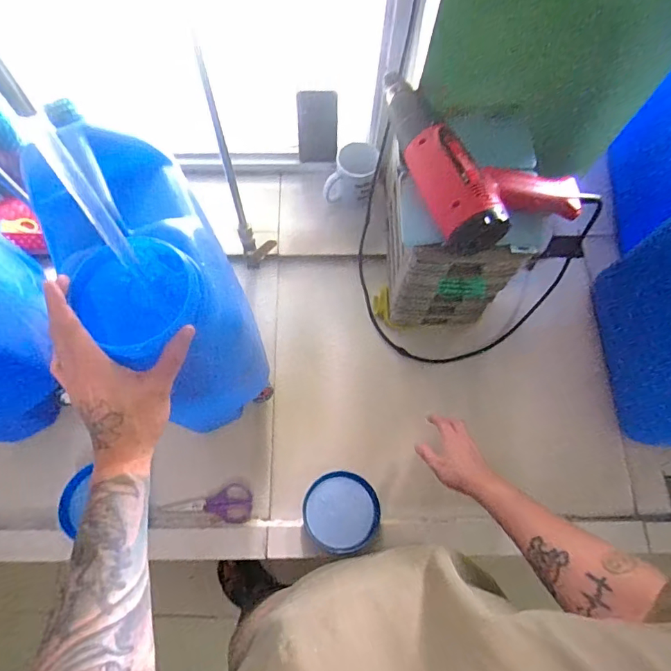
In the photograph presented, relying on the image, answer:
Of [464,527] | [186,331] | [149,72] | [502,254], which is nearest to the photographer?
[186,331]

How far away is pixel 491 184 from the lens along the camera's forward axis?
55.7cm

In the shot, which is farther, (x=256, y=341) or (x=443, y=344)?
(x=443, y=344)

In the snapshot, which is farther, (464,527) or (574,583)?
(464,527)

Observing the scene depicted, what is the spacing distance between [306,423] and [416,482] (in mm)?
209

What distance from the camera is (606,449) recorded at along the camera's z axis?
0.816 m

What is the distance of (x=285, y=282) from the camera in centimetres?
87.1

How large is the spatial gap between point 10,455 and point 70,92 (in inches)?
26.52

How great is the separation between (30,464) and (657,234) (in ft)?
3.925

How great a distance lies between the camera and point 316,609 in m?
0.416

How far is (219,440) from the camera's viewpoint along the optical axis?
30.35 inches

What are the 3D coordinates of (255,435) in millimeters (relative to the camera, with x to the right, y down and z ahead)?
(-137, 171, 784)

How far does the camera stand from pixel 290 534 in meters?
0.722

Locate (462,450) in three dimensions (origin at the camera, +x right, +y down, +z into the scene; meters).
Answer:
(0.180, 0.163, 0.652)

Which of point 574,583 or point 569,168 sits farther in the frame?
point 569,168

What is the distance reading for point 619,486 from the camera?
0.800 metres

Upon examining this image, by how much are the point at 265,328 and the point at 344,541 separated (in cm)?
38.7

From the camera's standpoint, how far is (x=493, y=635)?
0.255 m

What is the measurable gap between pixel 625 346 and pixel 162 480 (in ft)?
2.912

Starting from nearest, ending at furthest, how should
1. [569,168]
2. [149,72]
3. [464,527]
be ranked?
[464,527] → [569,168] → [149,72]

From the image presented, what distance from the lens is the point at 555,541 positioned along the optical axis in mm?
487

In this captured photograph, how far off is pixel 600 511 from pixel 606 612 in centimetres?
46.4

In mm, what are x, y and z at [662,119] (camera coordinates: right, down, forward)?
(574, -379, 806)
